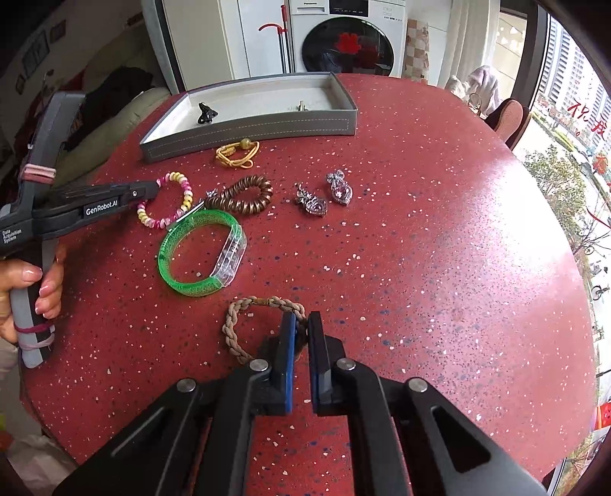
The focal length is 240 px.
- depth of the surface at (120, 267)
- 18cm
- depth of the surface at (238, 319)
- 15cm
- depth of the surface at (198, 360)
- 14cm
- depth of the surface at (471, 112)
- 34cm
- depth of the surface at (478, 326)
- 13cm
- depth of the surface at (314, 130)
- 25cm
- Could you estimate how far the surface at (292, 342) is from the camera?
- 9cm
